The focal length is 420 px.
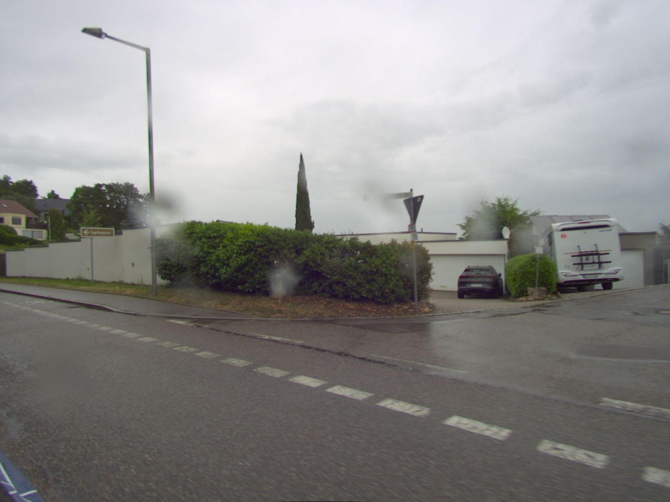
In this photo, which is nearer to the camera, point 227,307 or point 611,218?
point 227,307

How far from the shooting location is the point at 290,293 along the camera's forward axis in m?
11.5

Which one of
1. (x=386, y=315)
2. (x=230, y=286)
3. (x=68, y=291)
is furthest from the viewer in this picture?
(x=68, y=291)

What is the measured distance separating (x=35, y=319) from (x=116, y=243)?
11070 mm

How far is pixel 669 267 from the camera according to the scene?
20174mm

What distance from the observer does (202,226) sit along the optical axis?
13545mm

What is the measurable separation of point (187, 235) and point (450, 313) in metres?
9.03

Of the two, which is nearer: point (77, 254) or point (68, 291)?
point (68, 291)

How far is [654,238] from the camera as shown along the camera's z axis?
21.8 metres

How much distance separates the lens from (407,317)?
33.6ft

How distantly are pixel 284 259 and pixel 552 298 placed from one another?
27.9 ft

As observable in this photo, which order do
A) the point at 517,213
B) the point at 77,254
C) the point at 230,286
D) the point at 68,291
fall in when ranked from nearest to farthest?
the point at 230,286, the point at 68,291, the point at 77,254, the point at 517,213

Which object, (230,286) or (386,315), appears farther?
(230,286)

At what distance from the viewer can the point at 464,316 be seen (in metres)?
9.99

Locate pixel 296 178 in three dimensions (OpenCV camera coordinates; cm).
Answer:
(-286, -523, 3100)

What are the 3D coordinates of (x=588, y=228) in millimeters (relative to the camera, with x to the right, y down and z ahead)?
(10110, -874, 16904)

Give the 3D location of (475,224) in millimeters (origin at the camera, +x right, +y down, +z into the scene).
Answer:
(10411, -1895, 31235)

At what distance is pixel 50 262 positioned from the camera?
27.0 meters

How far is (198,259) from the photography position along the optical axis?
13.5m

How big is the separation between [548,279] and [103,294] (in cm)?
1634

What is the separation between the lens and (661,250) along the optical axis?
21.0m

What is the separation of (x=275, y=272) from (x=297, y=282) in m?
0.74

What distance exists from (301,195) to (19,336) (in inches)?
935
